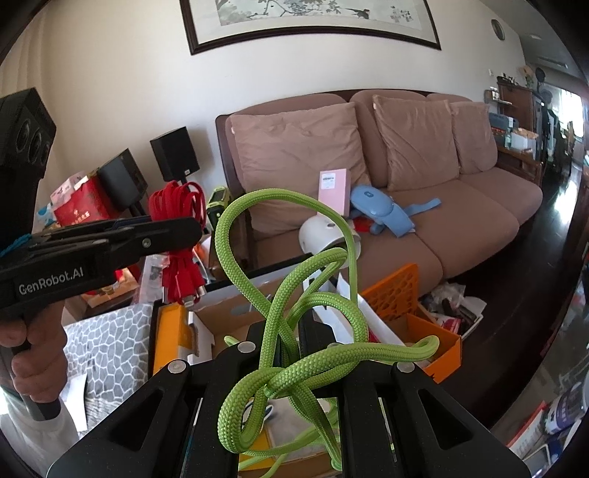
1. Depth reading at the open cardboard box at pixel [228, 311]?
0.312 m
2. For this image, is the spot at [359, 114] less than 2 m away from the camera?
yes
3. Which would the camera see as farther away: the spot at [123, 193] or the orange crate at pixel [415, 311]?
the spot at [123, 193]
4. From the camera's point of view, is the spot at [139, 195] more than 0.4 m away?
yes
5. Say the depth of the spot at [231, 310].
0.313 m
6. Is the spot at [237, 130] nearer to the point the photo was taken from than the spot at [391, 191]?
yes
7. How much distance separates the camera from the spot at [199, 353]?
0.241 m
